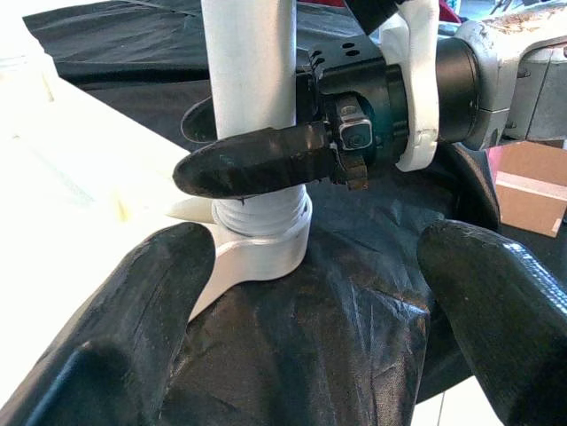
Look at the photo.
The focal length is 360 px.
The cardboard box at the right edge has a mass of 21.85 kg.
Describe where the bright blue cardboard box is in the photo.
The cardboard box isn't blue but brown, and it is at the right edge.
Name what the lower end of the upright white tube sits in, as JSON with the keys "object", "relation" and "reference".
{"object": "white tube", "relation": "in", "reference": "white ring-shaped holder"}
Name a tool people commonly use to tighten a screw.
a screwdriver
Estimate the real-world distance between the spot at pixel (297, 160) and the spot at (250, 106). [inches] Digits only.
1.2
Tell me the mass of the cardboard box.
21.85 kg
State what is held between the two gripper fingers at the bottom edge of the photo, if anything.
nothing, the fingers are open
